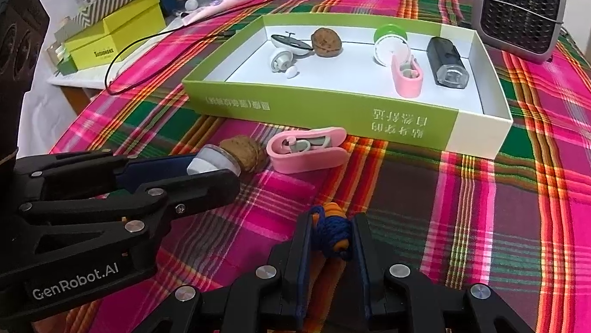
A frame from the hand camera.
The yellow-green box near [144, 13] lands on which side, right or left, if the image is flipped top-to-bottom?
Left

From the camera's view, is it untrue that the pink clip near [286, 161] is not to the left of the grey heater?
Yes

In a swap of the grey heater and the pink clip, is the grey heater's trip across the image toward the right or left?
Left

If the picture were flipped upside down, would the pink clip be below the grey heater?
No

